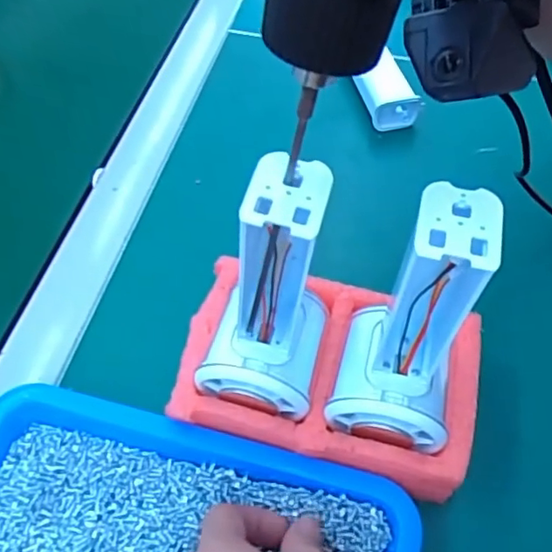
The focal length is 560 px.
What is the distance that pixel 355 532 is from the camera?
26.1 cm

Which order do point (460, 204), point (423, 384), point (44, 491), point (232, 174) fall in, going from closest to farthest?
1. point (460, 204)
2. point (423, 384)
3. point (44, 491)
4. point (232, 174)

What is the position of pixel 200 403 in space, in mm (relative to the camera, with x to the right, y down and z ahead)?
(-36, 61, 267)

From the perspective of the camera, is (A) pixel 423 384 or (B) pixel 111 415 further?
(B) pixel 111 415

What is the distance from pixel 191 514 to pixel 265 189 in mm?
171

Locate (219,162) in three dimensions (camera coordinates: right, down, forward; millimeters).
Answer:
(-65, -131, 642)

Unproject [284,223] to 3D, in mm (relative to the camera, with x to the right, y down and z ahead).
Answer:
(3, -17, 177)

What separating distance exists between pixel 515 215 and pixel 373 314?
0.489ft

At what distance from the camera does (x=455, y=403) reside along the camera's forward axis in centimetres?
27.0

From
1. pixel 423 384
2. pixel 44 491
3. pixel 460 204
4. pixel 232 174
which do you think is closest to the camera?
pixel 460 204

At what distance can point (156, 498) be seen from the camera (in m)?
0.275

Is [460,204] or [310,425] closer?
[460,204]

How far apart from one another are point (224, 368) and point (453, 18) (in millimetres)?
165

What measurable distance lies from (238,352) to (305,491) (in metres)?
0.076

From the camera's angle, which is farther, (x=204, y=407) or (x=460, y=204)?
(x=204, y=407)

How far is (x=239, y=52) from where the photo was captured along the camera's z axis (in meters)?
0.532

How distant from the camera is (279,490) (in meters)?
0.271

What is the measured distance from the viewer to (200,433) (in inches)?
10.82

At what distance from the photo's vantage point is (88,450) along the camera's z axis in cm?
28.5

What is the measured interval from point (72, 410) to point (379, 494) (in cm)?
15.6

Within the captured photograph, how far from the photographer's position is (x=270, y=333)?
262 mm

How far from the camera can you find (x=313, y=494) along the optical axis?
10.51 inches

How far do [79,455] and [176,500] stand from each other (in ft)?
0.182
